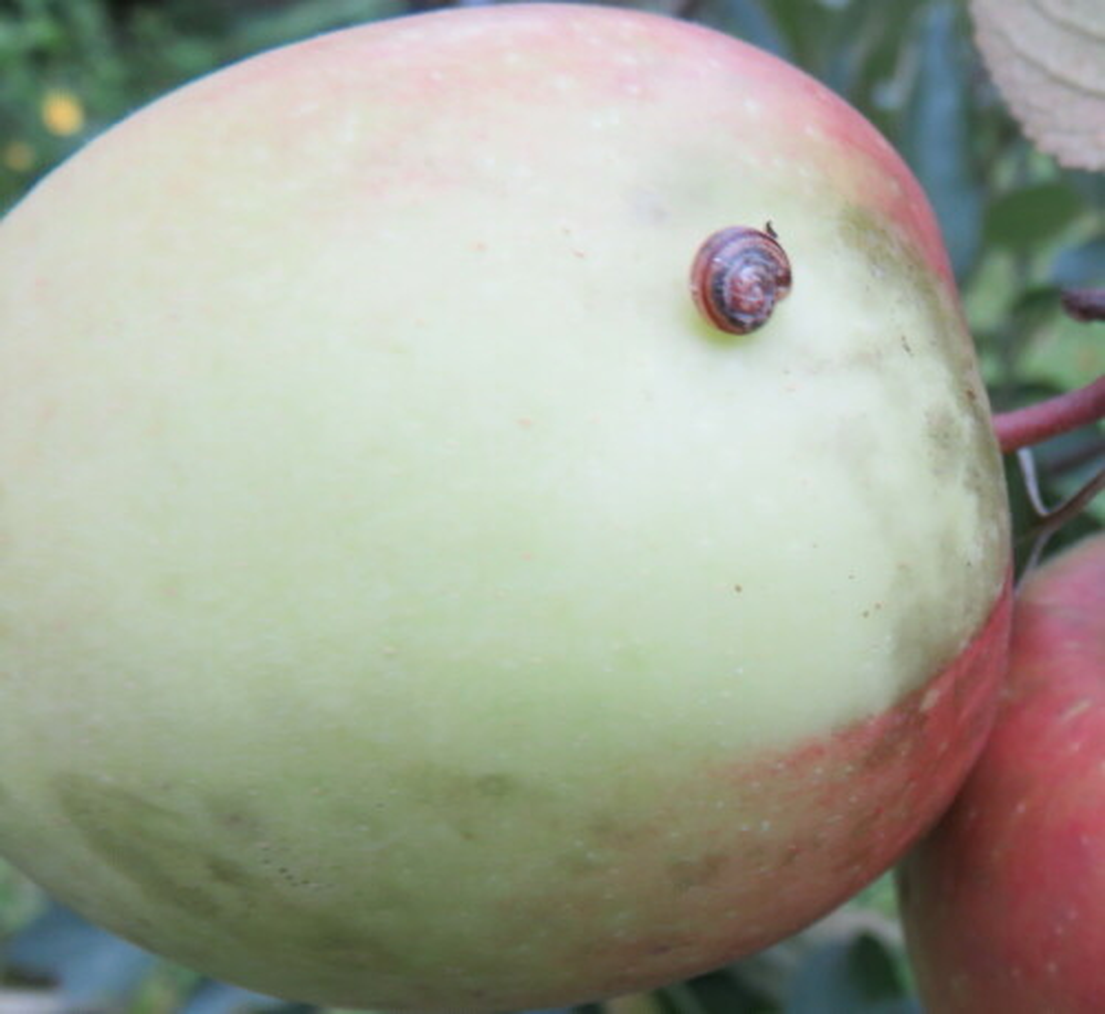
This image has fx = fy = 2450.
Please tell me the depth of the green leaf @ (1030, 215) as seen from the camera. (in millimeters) 324mm.
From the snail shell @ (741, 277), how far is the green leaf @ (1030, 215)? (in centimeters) 15.7cm.
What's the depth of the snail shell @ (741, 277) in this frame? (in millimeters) 177mm.
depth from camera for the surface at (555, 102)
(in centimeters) 18.7cm.
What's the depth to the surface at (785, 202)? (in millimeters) 190mm.
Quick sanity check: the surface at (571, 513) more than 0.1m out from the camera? Yes.
